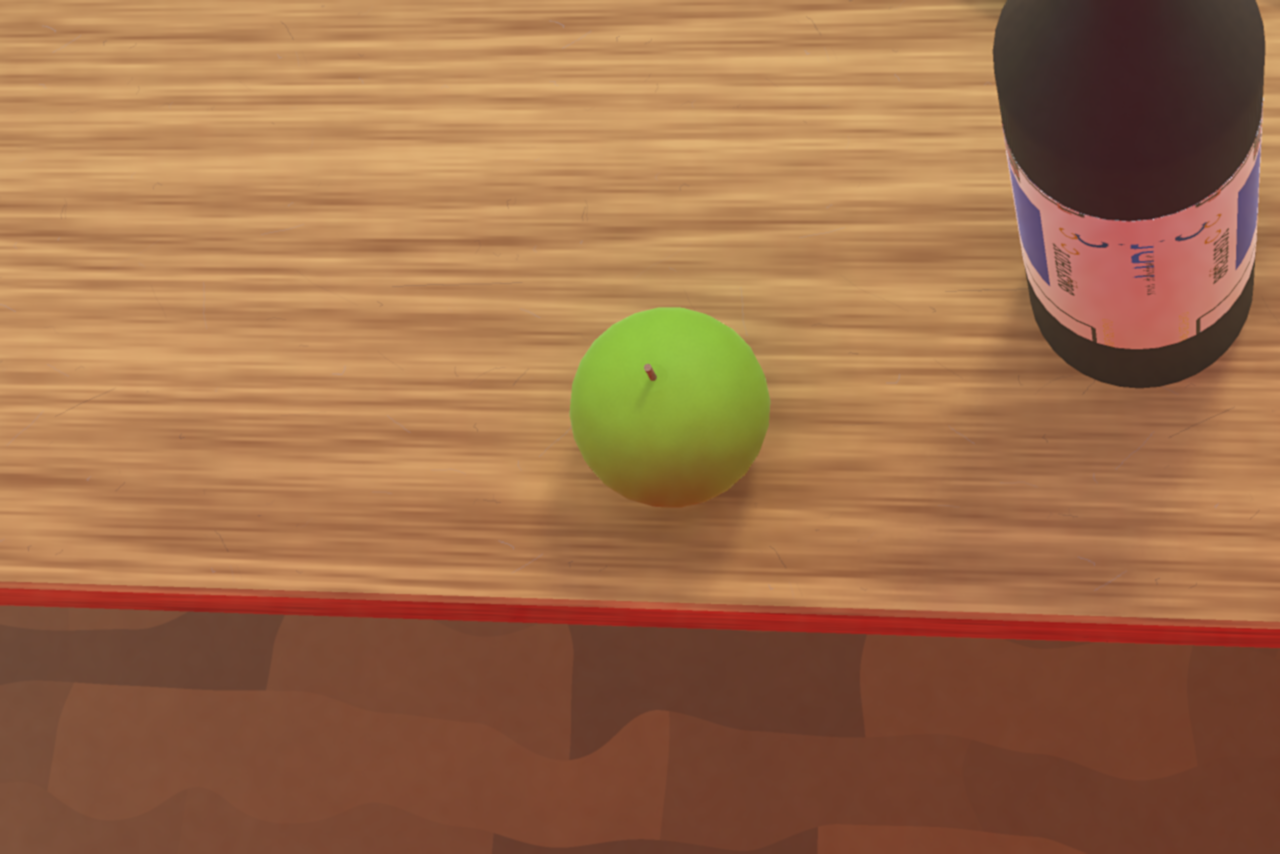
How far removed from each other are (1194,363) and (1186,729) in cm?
78.5

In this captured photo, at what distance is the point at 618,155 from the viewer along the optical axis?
3.373ft

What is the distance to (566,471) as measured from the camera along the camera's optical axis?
994 mm

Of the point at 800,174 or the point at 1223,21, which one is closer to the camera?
the point at 1223,21

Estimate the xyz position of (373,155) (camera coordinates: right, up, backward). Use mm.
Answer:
(-98, 100, -1046)

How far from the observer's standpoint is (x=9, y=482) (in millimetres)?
1032

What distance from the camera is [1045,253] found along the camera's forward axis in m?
0.883

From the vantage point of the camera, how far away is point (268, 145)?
1056 mm

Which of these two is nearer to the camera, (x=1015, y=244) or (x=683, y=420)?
(x=683, y=420)

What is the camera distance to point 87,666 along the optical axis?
1.840 meters

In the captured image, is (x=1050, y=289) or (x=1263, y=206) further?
(x=1263, y=206)

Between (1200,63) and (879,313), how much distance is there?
0.239m

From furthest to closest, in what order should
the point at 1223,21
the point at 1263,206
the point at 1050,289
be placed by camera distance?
1. the point at 1263,206
2. the point at 1050,289
3. the point at 1223,21

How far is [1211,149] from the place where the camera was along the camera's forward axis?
79.2 cm

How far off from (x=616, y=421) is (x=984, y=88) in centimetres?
19.2

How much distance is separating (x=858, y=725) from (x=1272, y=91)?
80.7 centimetres

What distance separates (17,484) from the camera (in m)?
1.031

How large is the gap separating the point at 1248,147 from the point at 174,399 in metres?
0.409

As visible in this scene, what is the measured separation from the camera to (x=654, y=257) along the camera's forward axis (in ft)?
3.324

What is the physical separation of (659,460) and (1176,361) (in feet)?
0.573

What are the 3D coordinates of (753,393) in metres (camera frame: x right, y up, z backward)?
(0.038, 0.011, -0.942)

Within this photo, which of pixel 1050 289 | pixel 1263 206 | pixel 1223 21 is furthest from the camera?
pixel 1263 206

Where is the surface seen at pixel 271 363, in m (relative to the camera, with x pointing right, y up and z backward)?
(-0.133, 0.023, -1.028)
